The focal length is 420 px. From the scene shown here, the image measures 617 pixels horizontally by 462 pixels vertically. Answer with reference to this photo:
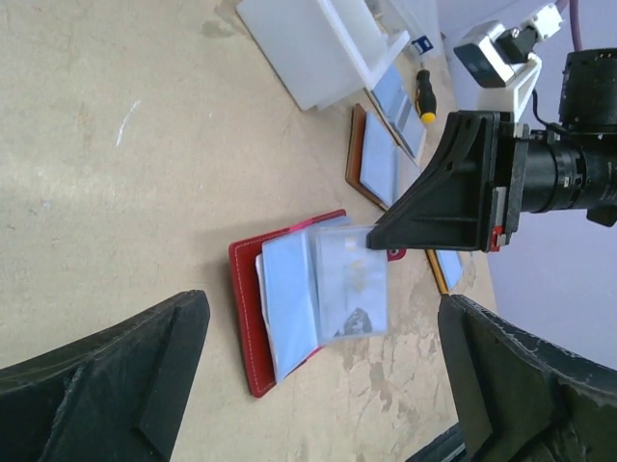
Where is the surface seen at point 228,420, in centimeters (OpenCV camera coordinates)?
(-4.9, 11.8, 26.1)

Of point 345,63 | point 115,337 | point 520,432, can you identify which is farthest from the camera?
point 345,63

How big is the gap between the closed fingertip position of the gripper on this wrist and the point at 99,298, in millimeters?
134

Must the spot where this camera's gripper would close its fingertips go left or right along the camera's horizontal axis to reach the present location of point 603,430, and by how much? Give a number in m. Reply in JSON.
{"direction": "right", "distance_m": 0.035}

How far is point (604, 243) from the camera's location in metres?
0.636

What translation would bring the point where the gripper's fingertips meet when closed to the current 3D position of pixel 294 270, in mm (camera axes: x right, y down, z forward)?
(-14, 3, 150)

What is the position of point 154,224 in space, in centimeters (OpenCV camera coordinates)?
(-9.1, -0.4, 25.5)

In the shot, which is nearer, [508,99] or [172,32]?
[508,99]

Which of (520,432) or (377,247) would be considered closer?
(520,432)

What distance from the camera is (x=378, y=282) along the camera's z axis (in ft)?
1.050

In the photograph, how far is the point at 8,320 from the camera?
19.2 cm

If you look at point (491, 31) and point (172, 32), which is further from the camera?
point (172, 32)

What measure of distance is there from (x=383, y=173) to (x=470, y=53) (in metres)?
0.205

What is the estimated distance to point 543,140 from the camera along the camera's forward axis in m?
0.301

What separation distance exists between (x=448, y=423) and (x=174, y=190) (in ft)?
1.347

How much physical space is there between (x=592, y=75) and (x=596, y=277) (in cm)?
47.9

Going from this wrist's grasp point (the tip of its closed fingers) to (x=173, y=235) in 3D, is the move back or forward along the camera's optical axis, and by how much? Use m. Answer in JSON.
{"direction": "forward", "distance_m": 0.113}

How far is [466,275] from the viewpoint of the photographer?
617 mm

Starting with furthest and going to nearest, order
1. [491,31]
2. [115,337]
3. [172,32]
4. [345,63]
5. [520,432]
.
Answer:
[345,63] → [172,32] → [491,31] → [115,337] → [520,432]

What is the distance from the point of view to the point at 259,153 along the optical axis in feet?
1.106

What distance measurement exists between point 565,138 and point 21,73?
35.3cm

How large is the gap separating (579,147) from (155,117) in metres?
0.303

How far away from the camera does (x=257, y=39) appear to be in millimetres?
361

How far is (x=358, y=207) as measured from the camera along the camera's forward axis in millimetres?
429

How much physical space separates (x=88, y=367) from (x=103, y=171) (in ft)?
0.593

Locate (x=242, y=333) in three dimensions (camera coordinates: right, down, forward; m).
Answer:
(-0.041, 0.065, 0.267)

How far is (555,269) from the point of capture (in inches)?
26.92
